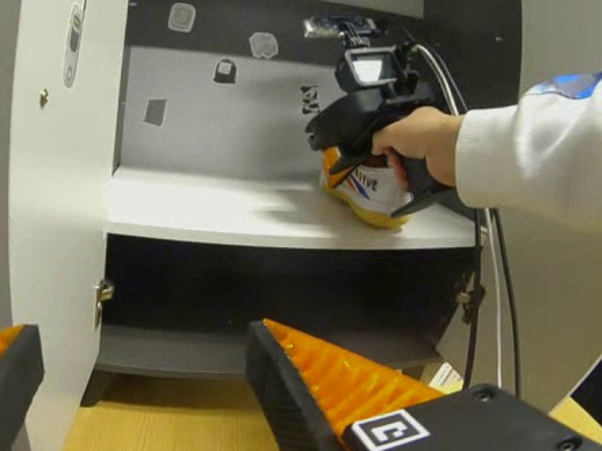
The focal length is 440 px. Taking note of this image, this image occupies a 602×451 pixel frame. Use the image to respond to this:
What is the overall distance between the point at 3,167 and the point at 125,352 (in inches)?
15.62

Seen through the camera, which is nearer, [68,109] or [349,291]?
[68,109]

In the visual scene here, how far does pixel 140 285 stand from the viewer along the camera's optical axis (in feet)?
2.009

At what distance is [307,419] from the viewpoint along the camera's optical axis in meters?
0.107

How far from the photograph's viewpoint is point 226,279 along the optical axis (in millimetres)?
694

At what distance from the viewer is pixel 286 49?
24.83 inches

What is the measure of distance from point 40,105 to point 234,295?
1.723ft

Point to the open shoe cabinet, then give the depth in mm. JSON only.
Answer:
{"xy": [309, 53], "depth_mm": 644}

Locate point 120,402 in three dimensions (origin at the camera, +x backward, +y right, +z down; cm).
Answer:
(-53.1, -21.8, 29.5)

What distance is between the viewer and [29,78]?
0.137 meters

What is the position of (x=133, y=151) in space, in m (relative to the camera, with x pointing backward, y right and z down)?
(-0.623, -0.256, -0.127)

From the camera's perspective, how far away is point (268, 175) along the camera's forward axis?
2.315 feet

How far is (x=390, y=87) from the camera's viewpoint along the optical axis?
1.351ft

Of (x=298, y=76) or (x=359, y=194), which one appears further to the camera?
(x=298, y=76)

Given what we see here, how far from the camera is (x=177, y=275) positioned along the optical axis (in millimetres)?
670

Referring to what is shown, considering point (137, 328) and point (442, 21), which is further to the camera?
point (442, 21)

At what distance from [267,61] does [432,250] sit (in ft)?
1.372

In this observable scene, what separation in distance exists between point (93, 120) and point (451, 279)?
1.695 ft
